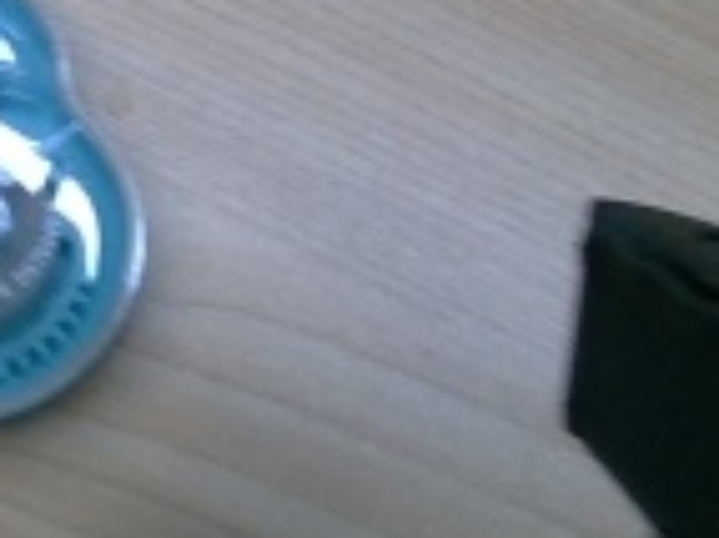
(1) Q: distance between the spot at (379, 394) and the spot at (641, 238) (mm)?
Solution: I'd say 76 mm.
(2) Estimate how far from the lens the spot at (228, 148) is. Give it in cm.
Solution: 17.2 cm, roughly.
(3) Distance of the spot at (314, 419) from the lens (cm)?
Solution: Looks like 16.2 cm.
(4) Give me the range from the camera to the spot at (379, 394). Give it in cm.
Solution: About 16.6 cm from the camera.
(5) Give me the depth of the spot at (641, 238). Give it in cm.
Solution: It's roughly 9.6 cm from the lens.
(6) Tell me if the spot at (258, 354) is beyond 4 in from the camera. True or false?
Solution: True.
